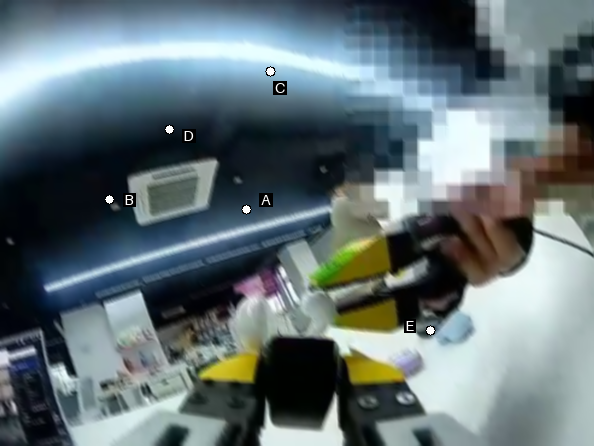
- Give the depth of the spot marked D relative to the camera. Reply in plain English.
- 6.3 feet, roughly.
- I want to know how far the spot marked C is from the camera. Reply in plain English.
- The depth is 6.3 feet.
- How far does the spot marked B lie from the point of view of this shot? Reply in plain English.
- Estimated at 6.9 feet.
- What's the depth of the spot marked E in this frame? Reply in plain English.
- Looks like 1.1 feet.
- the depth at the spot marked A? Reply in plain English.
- I'd say 12.8 feet.
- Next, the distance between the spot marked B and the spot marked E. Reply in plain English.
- Roughly 9.3 feet in a straight line.
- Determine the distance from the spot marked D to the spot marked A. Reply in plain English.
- Approximately 6.9 feet.
